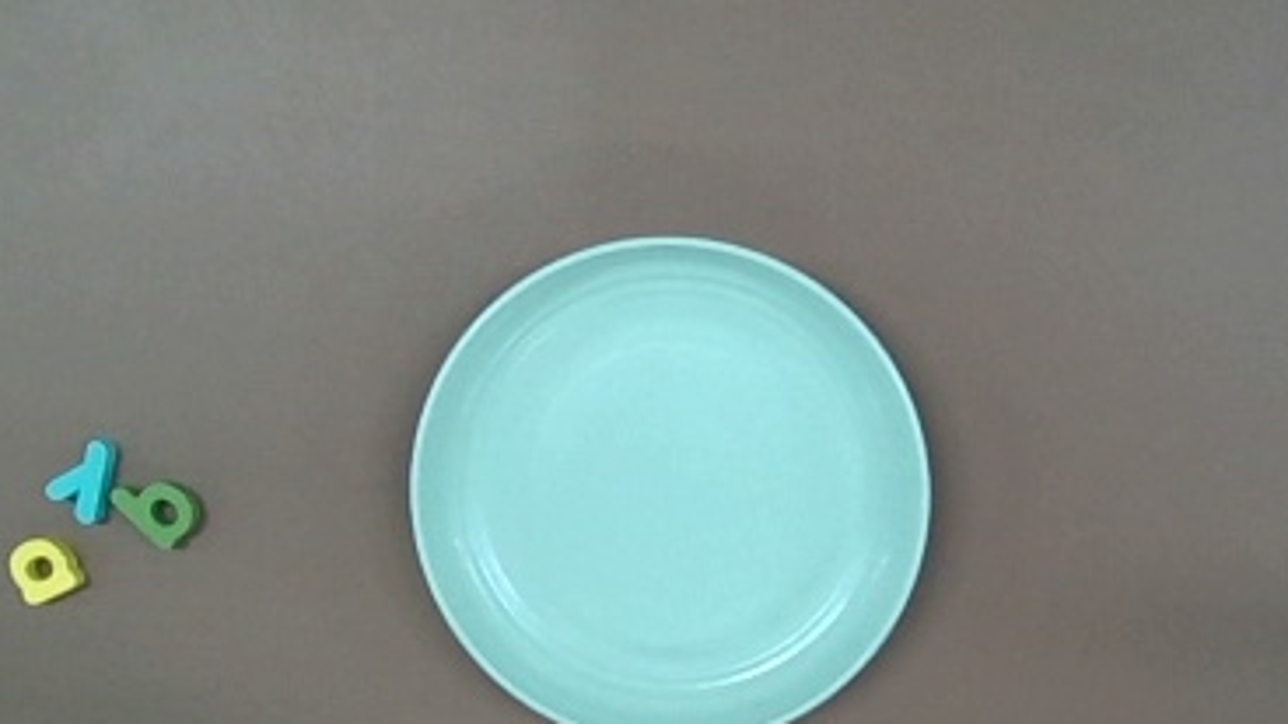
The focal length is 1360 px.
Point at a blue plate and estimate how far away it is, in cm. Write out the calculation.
Position in the image: (666, 449)
Edges: (414, 493), (929, 493)
Apparent size = 929 - 414 = 515 px
Physical size ≈ 19.8 cm
Depth = focal length * physical size / apparent size = 1360 * 19.8 / 515 = 52.3 cm
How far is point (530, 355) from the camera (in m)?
0.528
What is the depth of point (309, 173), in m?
0.530
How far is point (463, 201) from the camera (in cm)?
52.9
